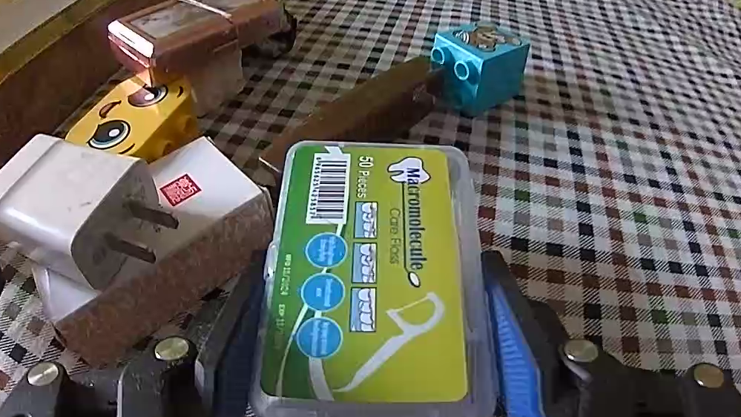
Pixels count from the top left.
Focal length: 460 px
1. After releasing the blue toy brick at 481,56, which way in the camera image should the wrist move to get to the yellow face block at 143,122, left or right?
left
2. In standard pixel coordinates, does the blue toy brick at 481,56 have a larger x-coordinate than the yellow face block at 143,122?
yes
